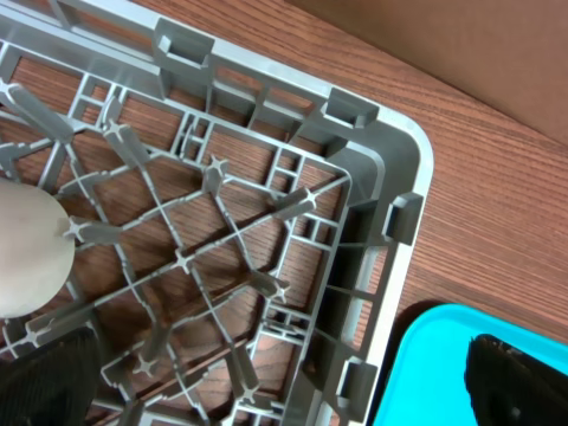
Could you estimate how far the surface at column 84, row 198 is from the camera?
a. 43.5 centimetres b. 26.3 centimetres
b.
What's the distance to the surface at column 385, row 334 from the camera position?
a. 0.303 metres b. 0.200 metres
b.
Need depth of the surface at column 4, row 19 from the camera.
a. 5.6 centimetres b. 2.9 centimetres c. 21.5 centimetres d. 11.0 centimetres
c.
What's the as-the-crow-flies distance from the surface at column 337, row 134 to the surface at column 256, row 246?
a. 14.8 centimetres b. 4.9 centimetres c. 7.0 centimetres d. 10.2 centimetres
d.
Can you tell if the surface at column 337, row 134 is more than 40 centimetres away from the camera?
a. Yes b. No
b.
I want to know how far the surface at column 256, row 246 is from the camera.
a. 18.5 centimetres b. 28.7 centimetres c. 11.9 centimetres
b.
